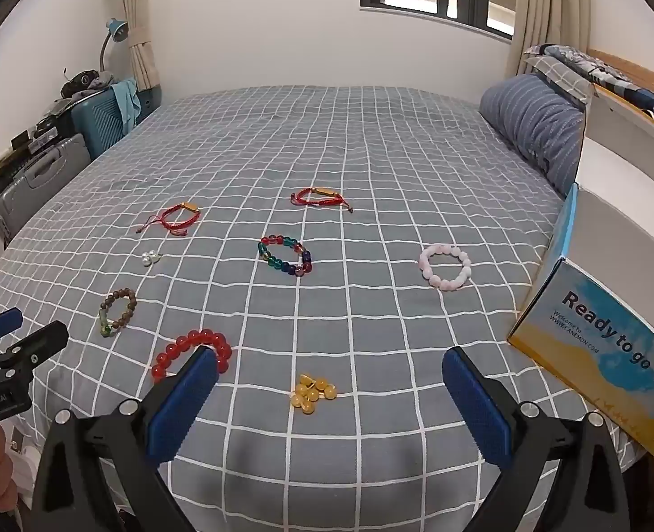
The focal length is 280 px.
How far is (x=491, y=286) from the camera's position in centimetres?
27.7

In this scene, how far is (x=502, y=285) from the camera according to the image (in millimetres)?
278

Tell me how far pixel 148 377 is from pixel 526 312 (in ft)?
1.157

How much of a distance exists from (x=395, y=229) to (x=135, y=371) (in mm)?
340

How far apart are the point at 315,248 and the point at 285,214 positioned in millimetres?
89

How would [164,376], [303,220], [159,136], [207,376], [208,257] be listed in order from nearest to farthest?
[207,376]
[164,376]
[208,257]
[303,220]
[159,136]

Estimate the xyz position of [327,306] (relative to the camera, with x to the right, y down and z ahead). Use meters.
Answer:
(0.000, 0.038, 0.259)

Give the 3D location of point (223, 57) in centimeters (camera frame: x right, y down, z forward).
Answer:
(-46.9, -93.6, 91.4)

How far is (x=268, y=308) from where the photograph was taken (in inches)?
10.17

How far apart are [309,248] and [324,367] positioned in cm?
14.8

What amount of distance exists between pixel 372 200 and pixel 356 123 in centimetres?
49.1

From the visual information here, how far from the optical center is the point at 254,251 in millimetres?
314

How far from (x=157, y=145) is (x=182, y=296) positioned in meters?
0.714

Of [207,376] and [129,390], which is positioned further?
[129,390]

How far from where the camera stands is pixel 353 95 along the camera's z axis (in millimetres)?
913

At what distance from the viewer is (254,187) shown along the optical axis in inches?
17.36

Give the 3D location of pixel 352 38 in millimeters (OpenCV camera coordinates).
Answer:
(99, -944, 857)

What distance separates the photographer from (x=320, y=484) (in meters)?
0.142

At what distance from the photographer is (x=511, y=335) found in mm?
227

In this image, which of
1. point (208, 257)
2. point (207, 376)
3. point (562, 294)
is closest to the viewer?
point (207, 376)

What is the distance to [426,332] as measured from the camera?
9.30 inches

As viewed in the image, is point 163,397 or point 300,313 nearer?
point 163,397

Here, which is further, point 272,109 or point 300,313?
point 272,109
